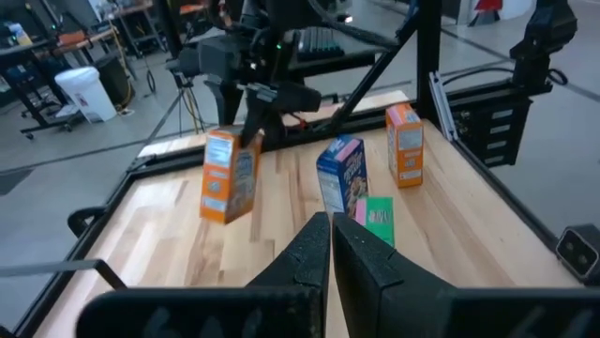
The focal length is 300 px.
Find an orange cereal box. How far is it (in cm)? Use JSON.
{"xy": [230, 173], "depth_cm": 39.7}
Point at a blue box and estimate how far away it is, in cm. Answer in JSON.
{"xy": [340, 161], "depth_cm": 42.5}
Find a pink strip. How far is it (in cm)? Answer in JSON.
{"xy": [352, 144], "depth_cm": 45.0}
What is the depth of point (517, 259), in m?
0.383
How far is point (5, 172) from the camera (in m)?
3.069
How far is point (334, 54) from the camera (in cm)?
101.4
